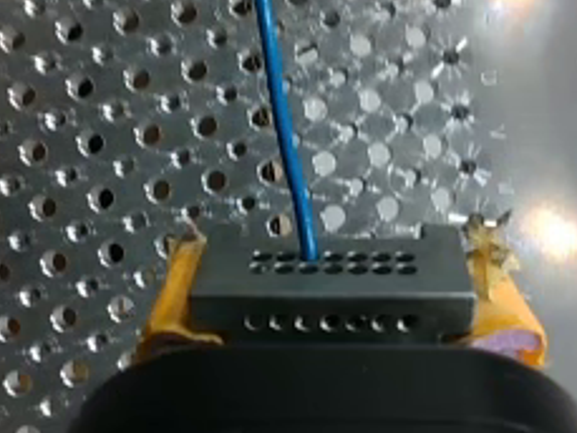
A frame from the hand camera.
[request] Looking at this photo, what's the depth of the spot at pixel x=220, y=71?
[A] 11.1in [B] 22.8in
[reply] [A] 11.1in
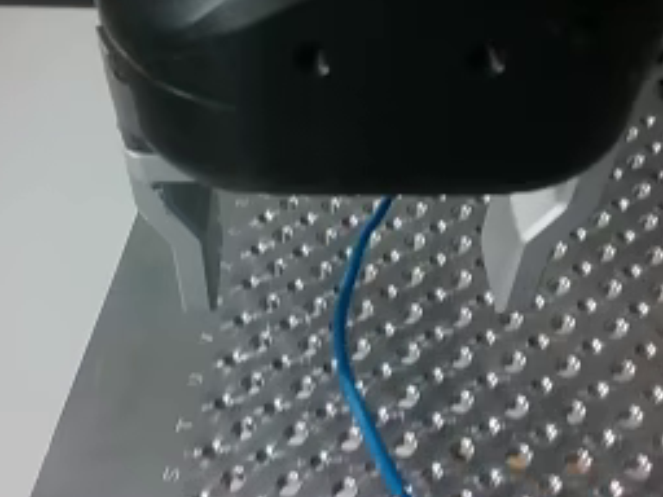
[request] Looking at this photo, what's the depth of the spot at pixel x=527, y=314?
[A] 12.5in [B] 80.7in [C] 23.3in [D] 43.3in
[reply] [A] 12.5in
